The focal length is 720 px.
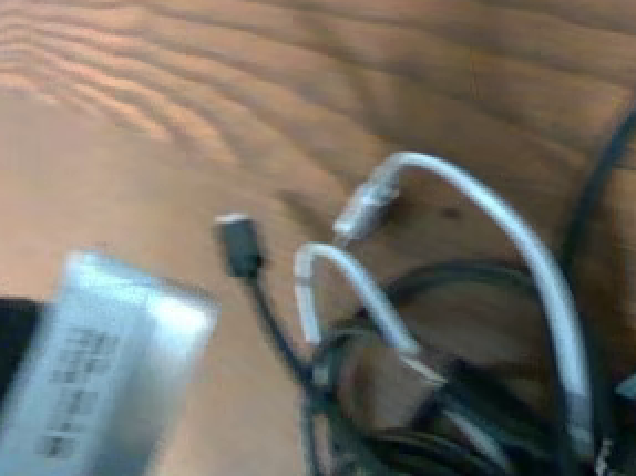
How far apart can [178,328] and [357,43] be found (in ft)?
0.370

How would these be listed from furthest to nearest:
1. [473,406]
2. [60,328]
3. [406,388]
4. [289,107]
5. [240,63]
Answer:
[240,63], [289,107], [406,388], [473,406], [60,328]

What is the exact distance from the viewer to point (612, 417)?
0.430 ft

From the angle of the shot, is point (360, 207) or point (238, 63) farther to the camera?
point (238, 63)

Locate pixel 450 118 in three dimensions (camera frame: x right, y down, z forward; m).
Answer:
(0.033, -0.029, 0.174)

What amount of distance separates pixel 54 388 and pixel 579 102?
0.108 m

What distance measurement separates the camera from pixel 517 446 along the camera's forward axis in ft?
0.464

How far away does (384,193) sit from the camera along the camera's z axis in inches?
7.68

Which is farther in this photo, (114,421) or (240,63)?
(240,63)

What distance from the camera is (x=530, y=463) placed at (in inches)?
5.50

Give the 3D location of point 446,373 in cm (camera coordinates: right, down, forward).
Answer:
(3.0, 3.2, 16.5)

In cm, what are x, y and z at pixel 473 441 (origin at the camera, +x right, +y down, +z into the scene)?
(3.4, 4.4, 15.2)

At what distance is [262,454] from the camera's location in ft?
0.855

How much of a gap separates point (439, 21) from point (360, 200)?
53 millimetres

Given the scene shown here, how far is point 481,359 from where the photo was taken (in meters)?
0.166

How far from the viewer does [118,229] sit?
0.378 metres

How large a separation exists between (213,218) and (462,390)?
0.506 ft

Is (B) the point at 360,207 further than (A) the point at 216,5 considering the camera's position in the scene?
No

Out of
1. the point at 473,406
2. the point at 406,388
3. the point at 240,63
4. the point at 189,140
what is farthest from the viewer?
the point at 189,140

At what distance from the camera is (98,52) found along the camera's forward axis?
394 millimetres

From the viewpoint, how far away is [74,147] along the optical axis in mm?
436

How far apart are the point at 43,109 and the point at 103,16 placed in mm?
119

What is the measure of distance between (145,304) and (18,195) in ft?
1.522
